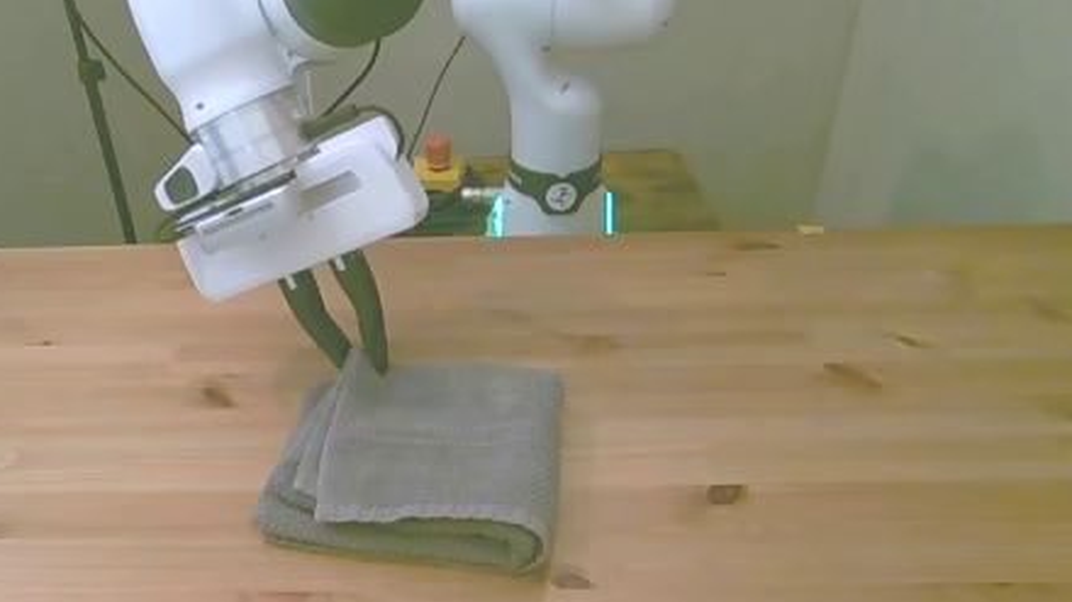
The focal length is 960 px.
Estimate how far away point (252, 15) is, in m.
0.671
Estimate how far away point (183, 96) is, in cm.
67.6
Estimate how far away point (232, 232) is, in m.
0.731
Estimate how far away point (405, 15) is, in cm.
63.8
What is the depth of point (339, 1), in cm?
61.1
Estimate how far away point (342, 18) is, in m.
0.620
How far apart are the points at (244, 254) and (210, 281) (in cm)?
4.1
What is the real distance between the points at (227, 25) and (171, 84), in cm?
6.0
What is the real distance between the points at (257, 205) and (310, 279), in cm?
7.3
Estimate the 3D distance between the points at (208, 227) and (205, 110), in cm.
10.3
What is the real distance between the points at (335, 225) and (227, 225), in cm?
9.0
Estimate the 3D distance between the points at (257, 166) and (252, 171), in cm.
0.5
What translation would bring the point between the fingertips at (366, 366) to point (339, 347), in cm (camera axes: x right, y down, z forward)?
-2.1, -1.5, 0.0
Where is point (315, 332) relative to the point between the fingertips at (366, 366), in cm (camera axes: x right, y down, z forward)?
-3.9, -2.7, -1.0
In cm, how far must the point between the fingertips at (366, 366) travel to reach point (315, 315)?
5.8
